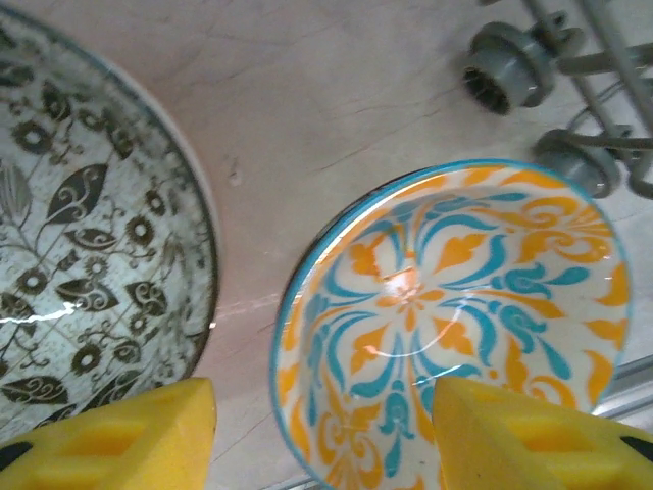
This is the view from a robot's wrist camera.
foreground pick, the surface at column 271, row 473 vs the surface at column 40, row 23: surface at column 40, row 23
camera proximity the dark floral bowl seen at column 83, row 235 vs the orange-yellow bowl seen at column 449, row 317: dark floral bowl
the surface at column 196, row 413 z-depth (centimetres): 8.0
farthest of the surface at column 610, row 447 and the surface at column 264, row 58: surface at column 264, row 58
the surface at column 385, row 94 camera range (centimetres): 16.1
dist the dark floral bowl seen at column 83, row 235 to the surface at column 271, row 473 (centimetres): 15.1
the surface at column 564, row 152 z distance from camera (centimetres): 16.0
